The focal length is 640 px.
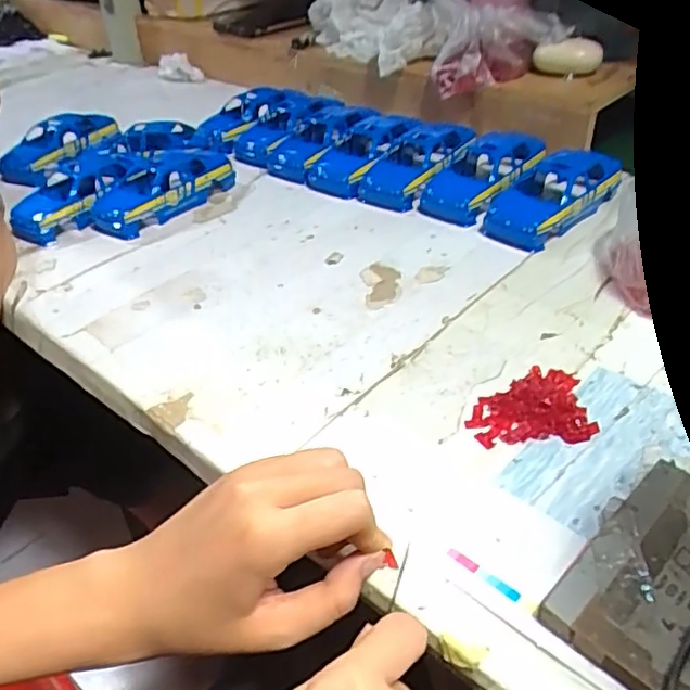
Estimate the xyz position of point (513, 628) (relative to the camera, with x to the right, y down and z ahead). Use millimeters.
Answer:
(65, 109, 247)

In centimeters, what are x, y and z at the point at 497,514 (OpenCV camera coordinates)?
(6.8, 7.6, 28.8)

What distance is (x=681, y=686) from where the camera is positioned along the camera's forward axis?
21.5 centimetres

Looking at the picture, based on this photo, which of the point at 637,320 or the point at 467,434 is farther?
the point at 637,320

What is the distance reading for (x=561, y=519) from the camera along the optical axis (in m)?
0.282

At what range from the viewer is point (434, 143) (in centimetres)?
54.9

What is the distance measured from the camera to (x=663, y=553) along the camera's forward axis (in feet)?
0.835

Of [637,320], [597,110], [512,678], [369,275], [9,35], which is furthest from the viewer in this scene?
[9,35]

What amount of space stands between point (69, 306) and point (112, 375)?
9.7cm

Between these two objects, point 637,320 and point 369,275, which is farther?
point 369,275

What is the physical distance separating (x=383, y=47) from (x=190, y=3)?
0.400 meters

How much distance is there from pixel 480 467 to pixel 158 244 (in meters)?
0.322

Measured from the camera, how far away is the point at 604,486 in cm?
29.3

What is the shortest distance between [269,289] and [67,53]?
842 mm

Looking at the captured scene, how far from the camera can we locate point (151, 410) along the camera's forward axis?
14.25 inches

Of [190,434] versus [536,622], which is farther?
[190,434]

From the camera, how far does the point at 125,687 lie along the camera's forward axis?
3.135ft

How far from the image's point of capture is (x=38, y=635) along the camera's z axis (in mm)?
256

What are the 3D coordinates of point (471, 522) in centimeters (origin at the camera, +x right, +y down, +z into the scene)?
(5.6, 7.9, 28.5)

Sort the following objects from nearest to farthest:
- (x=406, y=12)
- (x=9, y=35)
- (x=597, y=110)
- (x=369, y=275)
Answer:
(x=369, y=275) < (x=597, y=110) < (x=406, y=12) < (x=9, y=35)

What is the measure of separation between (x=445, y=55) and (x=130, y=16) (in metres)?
0.541

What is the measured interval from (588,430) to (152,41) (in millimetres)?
838

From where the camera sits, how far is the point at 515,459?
31.2 centimetres
